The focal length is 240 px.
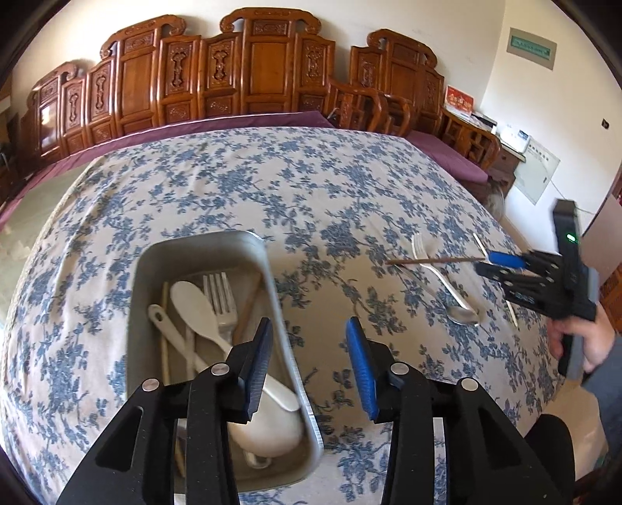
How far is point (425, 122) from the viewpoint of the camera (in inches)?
49.09

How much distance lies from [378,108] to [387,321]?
75.0 cm

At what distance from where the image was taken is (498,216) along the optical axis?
138.8 centimetres

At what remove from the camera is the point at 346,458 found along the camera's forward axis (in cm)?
14.3

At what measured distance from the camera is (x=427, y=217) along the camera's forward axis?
0.38 metres

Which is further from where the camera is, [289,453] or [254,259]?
[254,259]

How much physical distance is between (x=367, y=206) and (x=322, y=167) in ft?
0.44

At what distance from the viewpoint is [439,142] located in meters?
1.15

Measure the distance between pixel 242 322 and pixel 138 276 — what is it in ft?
0.35

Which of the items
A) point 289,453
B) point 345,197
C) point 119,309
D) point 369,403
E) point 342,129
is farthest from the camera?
point 342,129

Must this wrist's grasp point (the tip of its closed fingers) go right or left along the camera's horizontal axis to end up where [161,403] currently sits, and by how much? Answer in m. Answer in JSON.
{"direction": "left", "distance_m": 0.049}

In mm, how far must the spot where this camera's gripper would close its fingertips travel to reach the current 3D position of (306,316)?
100

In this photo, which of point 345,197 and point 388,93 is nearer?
point 345,197

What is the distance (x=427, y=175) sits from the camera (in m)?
0.51

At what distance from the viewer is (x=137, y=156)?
0.42m

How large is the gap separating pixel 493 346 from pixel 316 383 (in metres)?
0.23

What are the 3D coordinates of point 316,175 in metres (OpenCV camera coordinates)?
(0.011, -0.160, 0.410)

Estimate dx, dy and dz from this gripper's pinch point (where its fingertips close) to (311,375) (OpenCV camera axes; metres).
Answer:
(0.001, 0.061, 0.060)

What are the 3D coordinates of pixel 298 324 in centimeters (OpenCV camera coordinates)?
(-1.1, 5.7, 22.2)

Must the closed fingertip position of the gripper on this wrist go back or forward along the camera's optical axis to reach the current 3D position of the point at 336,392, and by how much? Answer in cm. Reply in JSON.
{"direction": "forward", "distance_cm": 5.2}

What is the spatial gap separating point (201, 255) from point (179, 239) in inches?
1.13

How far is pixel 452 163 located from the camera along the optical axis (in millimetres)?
896

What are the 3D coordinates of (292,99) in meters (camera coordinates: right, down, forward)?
(-0.092, -0.862, 1.034)

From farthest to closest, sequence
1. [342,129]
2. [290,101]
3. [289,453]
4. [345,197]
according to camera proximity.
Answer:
[290,101] → [342,129] → [345,197] → [289,453]

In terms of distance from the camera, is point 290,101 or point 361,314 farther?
point 290,101

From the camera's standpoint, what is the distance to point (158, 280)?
20.3 cm
